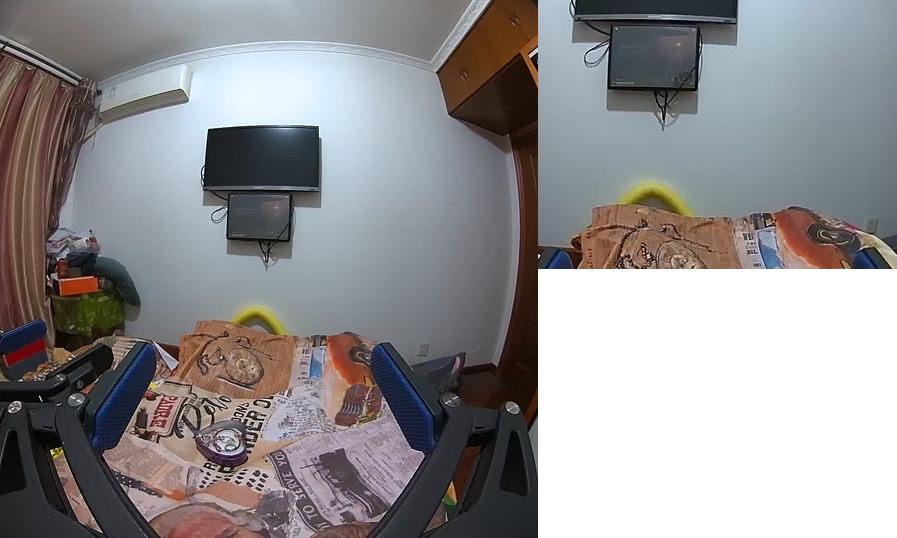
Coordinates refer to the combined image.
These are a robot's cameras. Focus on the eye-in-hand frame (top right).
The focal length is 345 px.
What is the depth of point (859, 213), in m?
1.803
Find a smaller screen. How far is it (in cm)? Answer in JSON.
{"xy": [653, 58], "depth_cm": 143.8}
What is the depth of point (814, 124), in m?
1.670
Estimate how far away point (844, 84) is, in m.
1.655
